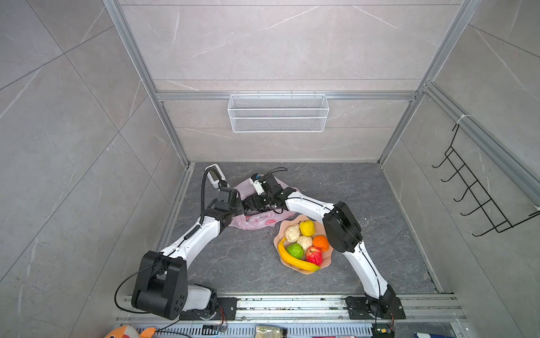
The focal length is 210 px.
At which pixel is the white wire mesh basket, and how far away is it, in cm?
(245, 116), 90.1 cm
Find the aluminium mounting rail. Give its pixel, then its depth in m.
(321, 317), 0.742 m
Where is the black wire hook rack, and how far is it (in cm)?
(501, 223), 59.3 cm
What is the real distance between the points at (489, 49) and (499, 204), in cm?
48.6
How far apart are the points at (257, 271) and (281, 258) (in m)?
0.118
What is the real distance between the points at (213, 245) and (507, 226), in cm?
99.4
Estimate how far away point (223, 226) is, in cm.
63.7
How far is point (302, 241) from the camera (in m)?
0.849
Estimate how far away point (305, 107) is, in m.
1.000
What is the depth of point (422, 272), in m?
0.836
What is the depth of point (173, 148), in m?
1.138
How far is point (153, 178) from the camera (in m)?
0.946
